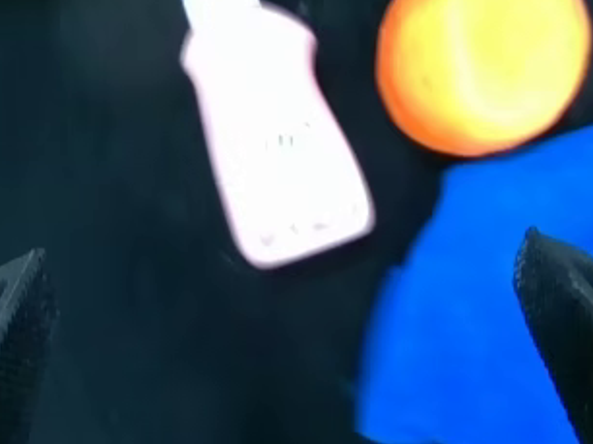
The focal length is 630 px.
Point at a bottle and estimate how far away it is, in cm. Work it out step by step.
Location: (295, 196)
Opposite edges: (202, 122), (316, 84)
Size in the image = sqrt((316 - 202)^2 + (122 - 84)^2) = 120 px
Actual size: about 4.4 cm
Distance = focal length * actual size / size in the image = 630 * 4.4 / 120 = 23.1 cm
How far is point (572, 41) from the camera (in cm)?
21.4
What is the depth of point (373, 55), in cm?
25.8
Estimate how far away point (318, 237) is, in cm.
23.3
